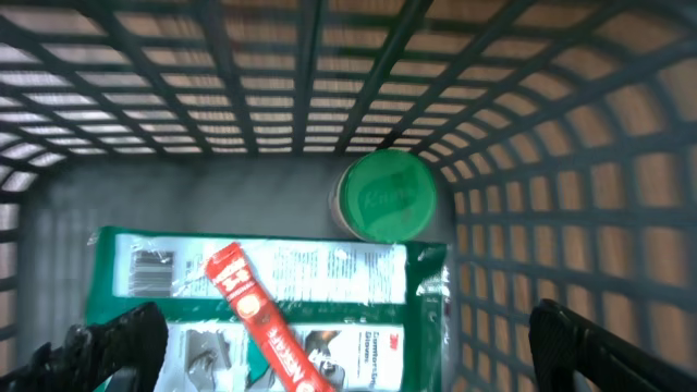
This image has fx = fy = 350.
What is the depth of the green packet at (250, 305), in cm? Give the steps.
Physical size ≈ 29.3 cm
Opposite edges: (89, 295), (442, 318)
Size in the image = √((442 − 89)² + (318 − 295)²) = 354 px
Depth = focal length × physical size / size in the image = 350 × 29.3 / 354 = 29.0 cm
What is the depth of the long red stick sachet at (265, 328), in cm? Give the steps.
Physical size ≈ 2.7 cm
Opposite edges: (252, 337), (281, 318)
Size in the image = √((281 − 252)² + (337 − 318)²) = 35 px
Depth = focal length × physical size / size in the image = 350 × 2.7 / 35 = 27.0 cm
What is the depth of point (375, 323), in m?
0.303
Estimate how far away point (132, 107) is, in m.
0.196
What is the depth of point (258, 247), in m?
0.296
